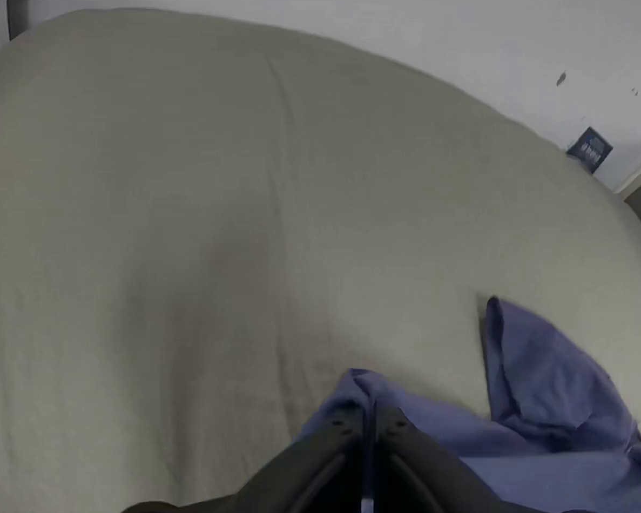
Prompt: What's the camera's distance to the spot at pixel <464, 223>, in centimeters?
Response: Looks like 33.4cm.

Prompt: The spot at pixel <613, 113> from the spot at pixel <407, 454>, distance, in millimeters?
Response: Just about 1192mm.

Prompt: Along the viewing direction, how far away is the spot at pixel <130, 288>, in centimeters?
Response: 19.6cm from the camera.

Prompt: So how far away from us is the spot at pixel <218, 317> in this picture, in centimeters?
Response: 20.3cm from the camera.

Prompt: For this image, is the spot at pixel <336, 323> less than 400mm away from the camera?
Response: Yes.

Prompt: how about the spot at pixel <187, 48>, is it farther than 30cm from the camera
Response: Yes.

